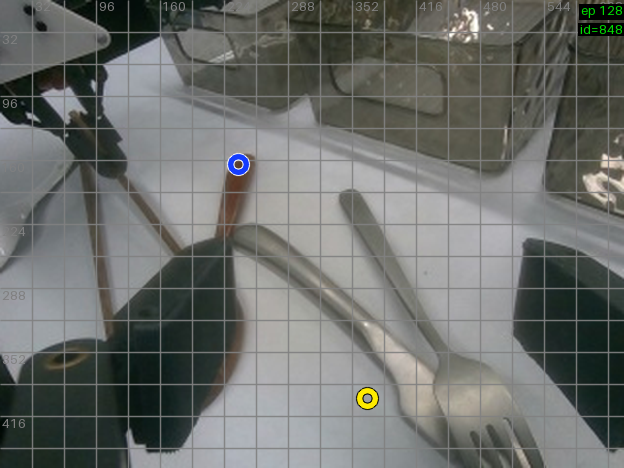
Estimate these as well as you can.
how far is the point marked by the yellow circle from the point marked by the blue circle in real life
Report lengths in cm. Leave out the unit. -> 18.1
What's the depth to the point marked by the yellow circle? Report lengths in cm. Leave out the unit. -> 17.0
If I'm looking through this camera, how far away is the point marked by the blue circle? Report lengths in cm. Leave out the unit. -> 29.2
